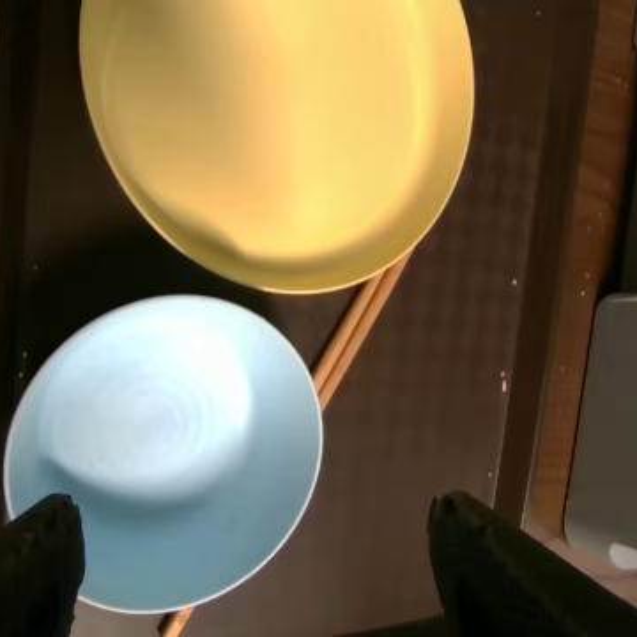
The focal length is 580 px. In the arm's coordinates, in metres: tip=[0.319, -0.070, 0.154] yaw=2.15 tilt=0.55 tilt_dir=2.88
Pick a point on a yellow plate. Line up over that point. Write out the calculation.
Yellow plate: pixel (280, 107)
Spot straight below the gripper: (92, 367)
Offset right in the picture ≈ 0.085 m
Offset up in the picture ≈ 0.113 m
Picture right, in the arm's axes = (cos(yaw), sin(yaw)) = (cos(2.15), sin(2.15)) = (-0.547, 0.837)
Picture up, in the arm's axes = (-sin(yaw), cos(yaw)) = (-0.837, -0.547)
Move = offset right × picture right + offset up × picture up = 0.085 × (-0.547, 0.837) + 0.113 × (-0.837, -0.547) = (-0.141, 0.009) m
New position = tip + move = (0.319, -0.070) + (-0.141, 0.009) = (0.178, -0.061) m
Distance to move = √((-0.141)² + 0.009²) = 0.141 m
Lined up already (within 0.02 m)? 0.141 ≥ 0.02, so no
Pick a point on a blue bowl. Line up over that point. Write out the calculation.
Blue bowl: pixel (167, 423)
Spot straight below the gripper: (92, 367)
Offset right in the picture ≈ 0.032 m
Offset up in the picture ≈ -0.028 m
Picture right, in the arm's axes = (cos(yaw), sin(yaw)) = (cos(2.15), sin(2.15)) = (-0.547, 0.837)
Picture up, in the arm's axes = (-sin(yaw), cos(yaw)) = (-0.837, -0.547)
Move = offset right × picture right + offset up × picture up = 0.032 × (-0.547, 0.837) + (-0.028) × (-0.837, -0.547) = (0.006, 0.042) m
New position = tip + move = (0.319, -0.070) + (0.006, 0.042) = (0.325, -0.028) m
Distance to move = √(0.006² + 0.042²) = 0.042 m
Lined up already (within 0.02 m)? 0.042 ≥ 0.02, so no
